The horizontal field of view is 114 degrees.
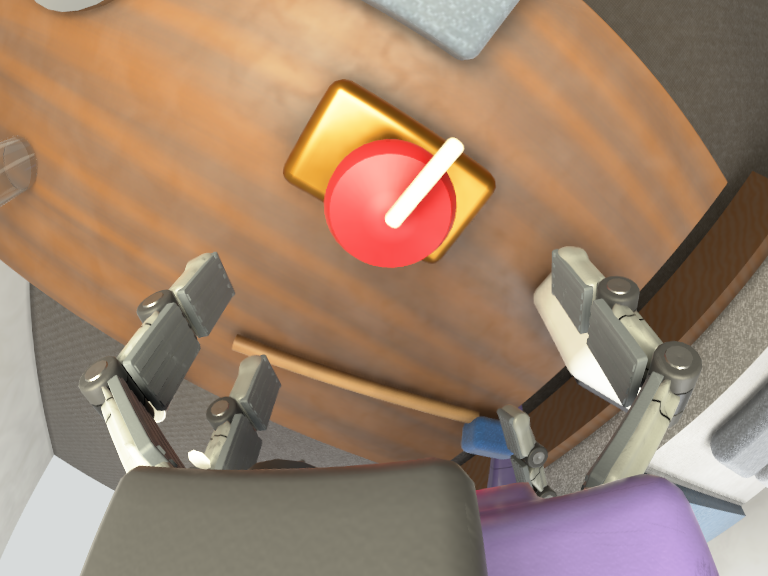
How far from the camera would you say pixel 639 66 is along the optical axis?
0.212 m

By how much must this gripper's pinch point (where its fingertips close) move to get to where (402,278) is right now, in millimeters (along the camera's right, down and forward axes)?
(10, -12, 159)

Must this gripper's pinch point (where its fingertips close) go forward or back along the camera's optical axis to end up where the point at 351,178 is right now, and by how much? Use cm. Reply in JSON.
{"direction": "forward", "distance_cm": 2.2}

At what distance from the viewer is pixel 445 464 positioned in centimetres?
2.4

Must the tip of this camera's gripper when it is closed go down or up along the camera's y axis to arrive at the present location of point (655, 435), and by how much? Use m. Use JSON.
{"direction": "down", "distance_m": 0.030}

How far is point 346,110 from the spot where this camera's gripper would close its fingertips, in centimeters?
13.2

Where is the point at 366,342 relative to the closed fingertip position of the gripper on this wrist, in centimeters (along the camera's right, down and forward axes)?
(-2.1, 4.5, 19.4)

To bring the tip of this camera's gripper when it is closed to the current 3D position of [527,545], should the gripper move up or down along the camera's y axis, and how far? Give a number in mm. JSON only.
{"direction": "down", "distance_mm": 23}

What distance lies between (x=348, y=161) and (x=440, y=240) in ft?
0.198

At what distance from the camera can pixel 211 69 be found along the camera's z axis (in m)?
0.225

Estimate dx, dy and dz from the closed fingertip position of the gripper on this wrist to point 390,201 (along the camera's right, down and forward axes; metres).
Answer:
(-0.002, -0.044, 0.020)

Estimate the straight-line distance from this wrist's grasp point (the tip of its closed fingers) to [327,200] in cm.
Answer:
6.7

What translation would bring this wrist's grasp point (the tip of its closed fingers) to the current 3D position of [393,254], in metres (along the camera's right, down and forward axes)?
(0.000, -0.021, 0.040)

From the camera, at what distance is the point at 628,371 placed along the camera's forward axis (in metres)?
0.090

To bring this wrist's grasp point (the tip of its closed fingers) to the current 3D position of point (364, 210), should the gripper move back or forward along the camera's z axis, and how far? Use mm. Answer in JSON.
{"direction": "forward", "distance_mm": 25}

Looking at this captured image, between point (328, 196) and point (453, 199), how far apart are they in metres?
0.062

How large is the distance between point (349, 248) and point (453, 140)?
7.6 centimetres

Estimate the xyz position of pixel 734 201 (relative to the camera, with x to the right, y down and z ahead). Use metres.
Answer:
(1.212, -0.299, 0.920)

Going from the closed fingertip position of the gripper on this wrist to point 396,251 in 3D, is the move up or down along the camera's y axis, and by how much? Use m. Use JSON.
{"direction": "up", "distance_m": 0.023}

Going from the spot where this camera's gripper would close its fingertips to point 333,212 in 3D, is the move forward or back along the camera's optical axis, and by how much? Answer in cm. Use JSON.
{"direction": "forward", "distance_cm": 3.1}
